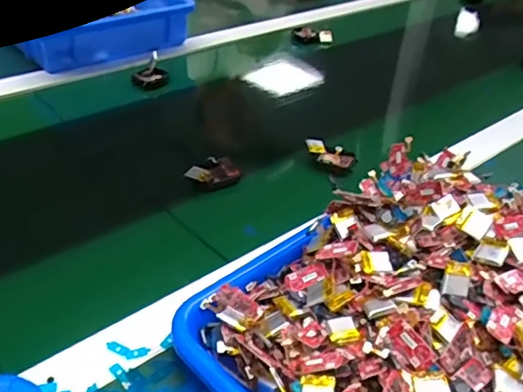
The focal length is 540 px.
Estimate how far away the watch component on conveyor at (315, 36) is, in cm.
91.3
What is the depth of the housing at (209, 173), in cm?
55.2
